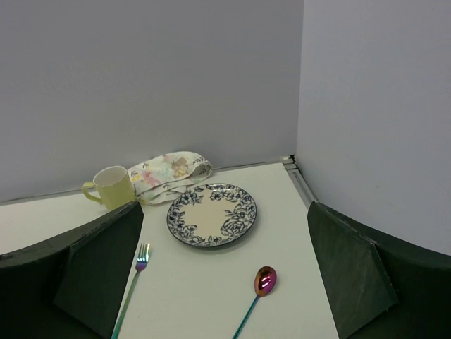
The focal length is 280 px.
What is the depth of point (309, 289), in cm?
50.2
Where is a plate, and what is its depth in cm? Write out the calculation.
Position in the image: (212, 215)
Edges: (167, 215), (256, 215)
Apparent size = 256 − 167 = 89 px
Real size ≈ 21.5 cm
Distance from the camera = focal length × real size / apparent size = 280 × 21.5 / 89 = 67.6 cm
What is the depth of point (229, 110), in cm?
77.8
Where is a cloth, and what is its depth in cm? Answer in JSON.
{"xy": [162, 178], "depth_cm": 80.2}
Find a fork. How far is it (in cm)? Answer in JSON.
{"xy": [144, 248], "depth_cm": 62.1}
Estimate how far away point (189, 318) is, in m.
0.481
